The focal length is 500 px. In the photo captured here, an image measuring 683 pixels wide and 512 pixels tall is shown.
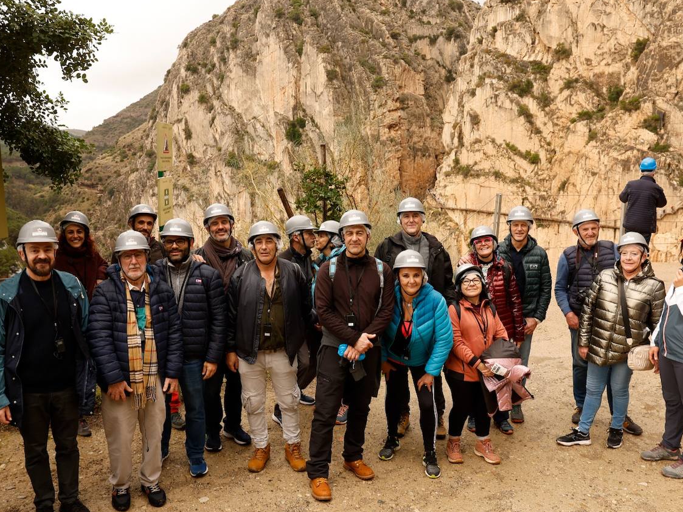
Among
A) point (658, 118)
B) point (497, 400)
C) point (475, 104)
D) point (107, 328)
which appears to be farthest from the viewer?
point (475, 104)

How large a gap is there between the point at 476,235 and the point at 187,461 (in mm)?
3510

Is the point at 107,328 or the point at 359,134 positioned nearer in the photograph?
the point at 107,328

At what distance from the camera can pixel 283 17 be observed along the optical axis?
60.1 metres

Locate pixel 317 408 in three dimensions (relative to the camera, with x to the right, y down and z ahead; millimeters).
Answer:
(-195, 1257, 4066)

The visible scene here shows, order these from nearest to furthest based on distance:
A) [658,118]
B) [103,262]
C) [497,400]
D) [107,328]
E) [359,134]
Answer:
[107,328]
[497,400]
[103,262]
[359,134]
[658,118]

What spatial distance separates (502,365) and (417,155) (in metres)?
45.5

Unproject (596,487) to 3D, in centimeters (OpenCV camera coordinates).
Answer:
(213, 193, 409)

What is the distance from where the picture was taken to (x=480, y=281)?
14.3 ft

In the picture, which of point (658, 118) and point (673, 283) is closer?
point (673, 283)

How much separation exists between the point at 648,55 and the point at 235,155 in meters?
41.5

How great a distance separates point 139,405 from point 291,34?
61.7 meters

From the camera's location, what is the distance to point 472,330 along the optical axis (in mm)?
4384

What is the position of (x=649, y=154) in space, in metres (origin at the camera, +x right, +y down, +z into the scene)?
(14.94, -4.94, 24.13)

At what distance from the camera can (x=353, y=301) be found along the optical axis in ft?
13.1

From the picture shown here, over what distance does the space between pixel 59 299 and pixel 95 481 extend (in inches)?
72.3

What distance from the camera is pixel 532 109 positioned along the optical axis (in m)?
30.4

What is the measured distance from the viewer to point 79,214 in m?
4.99

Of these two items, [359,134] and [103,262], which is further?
[359,134]

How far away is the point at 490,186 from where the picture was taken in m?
31.2

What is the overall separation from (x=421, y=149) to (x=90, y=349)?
154 feet

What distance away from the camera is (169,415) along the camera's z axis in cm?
437

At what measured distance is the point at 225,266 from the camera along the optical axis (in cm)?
465
